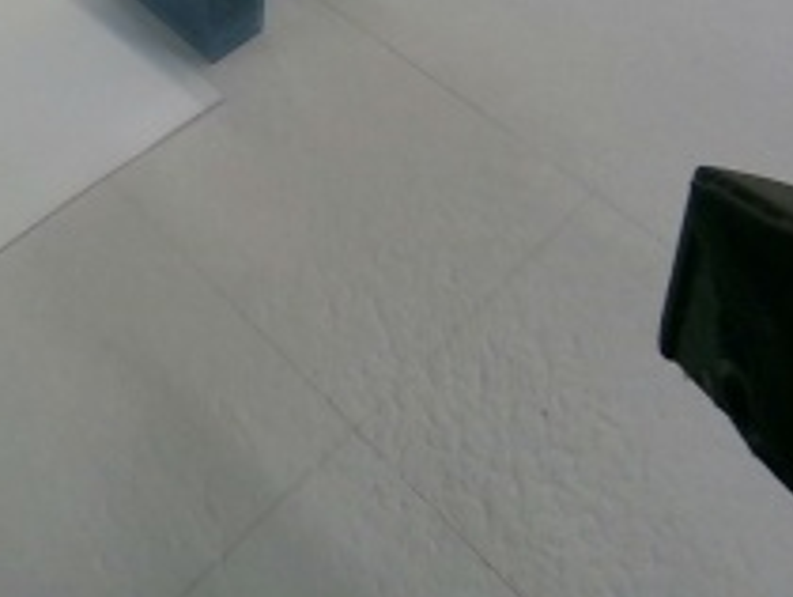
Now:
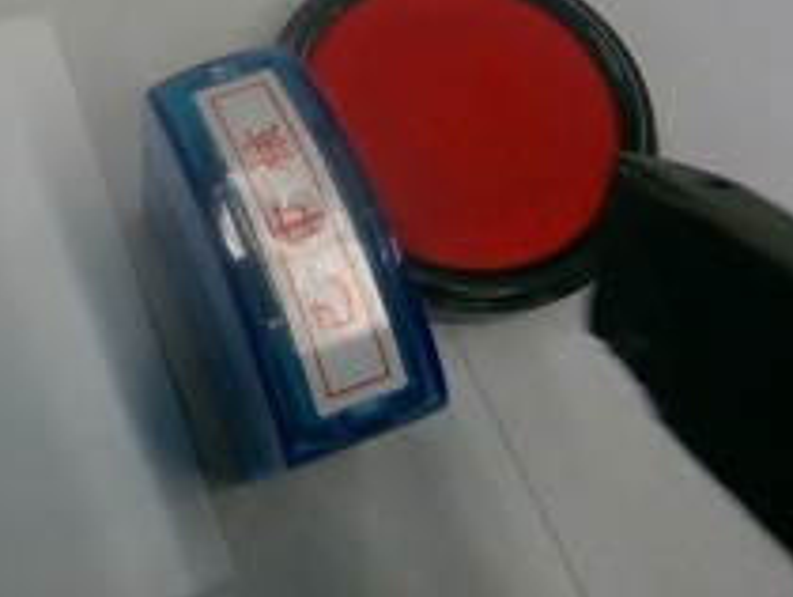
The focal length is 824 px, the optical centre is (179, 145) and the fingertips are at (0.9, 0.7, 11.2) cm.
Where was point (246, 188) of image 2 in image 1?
out of view
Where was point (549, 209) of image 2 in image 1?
out of view
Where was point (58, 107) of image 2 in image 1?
out of view
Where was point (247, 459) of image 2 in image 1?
[206, 46]
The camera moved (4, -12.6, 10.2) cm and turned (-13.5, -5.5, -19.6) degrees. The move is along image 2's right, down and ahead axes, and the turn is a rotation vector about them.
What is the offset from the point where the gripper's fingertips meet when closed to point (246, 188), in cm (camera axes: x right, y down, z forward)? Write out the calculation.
Same point in image 1: out of view, so can't triangulate
Estimated depth ≈ 9.0 cm
Right of the camera = (x - centre x) × depth / focal length = (246 - 179) × 9.0 / 824 = 0.7 cm
Down from the camera = (y - centre y) × depth / focal length = (188 - 145) × 9.0 / 824 = 0.5 cm
Offset = (right, down, depth) - fingertips = (0.7, 0.5, 9.0) - (0.9, 0.7, 11.2) = (-0.2, -0.2, -2.2) cm
Between the fingers? yes
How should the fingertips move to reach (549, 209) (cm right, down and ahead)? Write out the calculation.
Same point in image 1: out of view, so can't triangulate
Estimated depth ≈ 13.7 cm
Right of the camera = (x - centre x) × depth / focal length = (549 - 179) × 13.7 / 824 = 6.2 cm
Down from the camera = (y - centre y) × depth / focal length = (209 - 145) × 13.7 / 824 = 1.1 cm
Offset = (right, down, depth) - fingertips = (6.2, 1.1, 13.7) - (0.9, 0.7, 11.2) = (5.3, 0.4, 2.5) cm
Between the fingers? no
